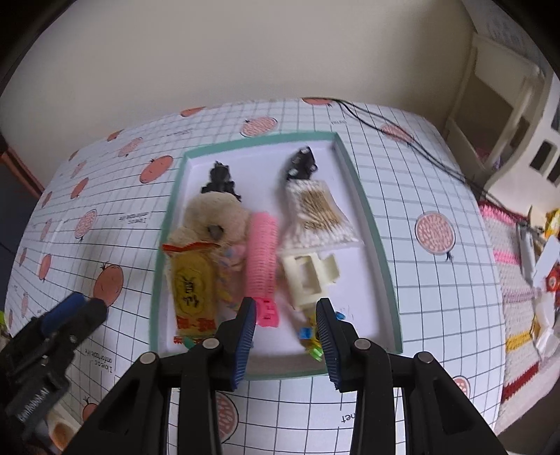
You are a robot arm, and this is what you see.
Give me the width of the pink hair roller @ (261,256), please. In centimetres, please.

2.9 centimetres

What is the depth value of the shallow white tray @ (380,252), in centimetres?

19.8 centimetres

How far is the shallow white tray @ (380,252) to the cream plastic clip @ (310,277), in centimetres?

7.5 centimetres

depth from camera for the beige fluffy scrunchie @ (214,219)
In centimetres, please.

20.2 centimetres

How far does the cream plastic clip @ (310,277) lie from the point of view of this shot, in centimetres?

18.8 centimetres

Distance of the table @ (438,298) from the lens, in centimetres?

19.6 centimetres

